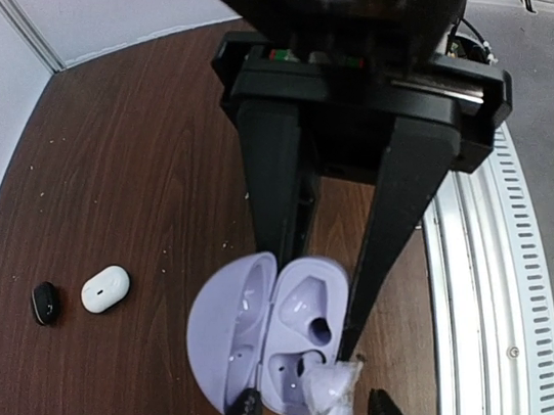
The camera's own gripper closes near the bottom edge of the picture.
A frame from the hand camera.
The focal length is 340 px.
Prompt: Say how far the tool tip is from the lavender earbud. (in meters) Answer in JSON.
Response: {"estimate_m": 0.023}

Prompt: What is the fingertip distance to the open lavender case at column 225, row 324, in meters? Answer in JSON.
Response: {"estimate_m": 0.038}

